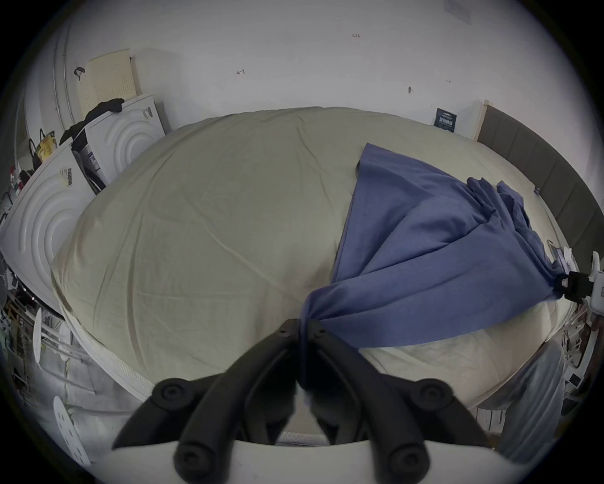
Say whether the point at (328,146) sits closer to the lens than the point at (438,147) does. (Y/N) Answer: Y
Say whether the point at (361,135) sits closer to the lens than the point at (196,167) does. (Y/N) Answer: N
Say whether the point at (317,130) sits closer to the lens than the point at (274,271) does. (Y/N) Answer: N
